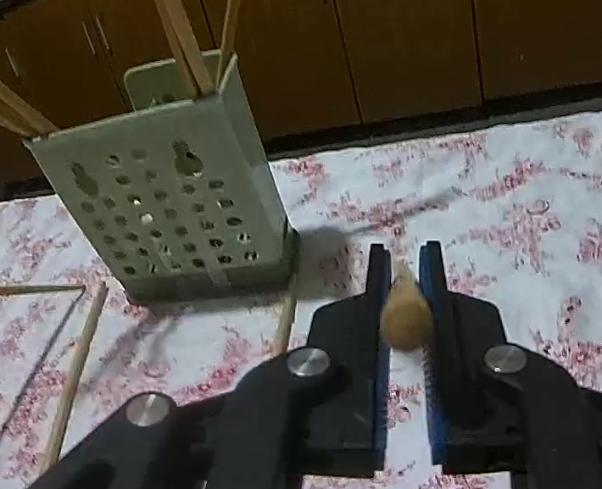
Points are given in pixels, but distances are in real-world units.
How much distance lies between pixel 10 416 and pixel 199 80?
26.9cm

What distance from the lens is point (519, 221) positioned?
32.5cm

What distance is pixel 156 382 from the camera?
0.310m

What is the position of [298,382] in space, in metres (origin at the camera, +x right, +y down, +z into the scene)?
(-0.001, 0.021, 0.079)

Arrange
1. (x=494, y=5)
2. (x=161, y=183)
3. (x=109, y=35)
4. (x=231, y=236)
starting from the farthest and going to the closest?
(x=109, y=35), (x=494, y=5), (x=231, y=236), (x=161, y=183)

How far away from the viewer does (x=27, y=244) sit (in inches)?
18.37

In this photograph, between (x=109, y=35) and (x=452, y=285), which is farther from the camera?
(x=109, y=35)

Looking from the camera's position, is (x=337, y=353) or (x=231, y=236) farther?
(x=231, y=236)

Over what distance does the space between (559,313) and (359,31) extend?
4.169 ft

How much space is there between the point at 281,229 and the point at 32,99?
5.636 ft

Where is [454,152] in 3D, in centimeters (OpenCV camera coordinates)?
(12.1, -7.1, 39.5)

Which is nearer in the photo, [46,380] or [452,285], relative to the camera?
[452,285]

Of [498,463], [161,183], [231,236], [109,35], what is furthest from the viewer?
[109,35]

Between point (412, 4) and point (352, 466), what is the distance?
1422 mm

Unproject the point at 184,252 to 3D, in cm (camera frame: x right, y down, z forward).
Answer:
(-7.4, 0.7, 32.8)

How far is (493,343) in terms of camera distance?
8.7 cm

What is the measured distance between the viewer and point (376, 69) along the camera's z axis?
1.439 meters

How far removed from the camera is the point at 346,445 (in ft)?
0.233

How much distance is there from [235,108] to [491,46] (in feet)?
4.280

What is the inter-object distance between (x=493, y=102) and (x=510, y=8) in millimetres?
322

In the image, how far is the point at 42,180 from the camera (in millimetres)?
1944

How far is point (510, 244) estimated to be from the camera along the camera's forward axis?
0.314 metres

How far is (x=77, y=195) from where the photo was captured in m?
0.301
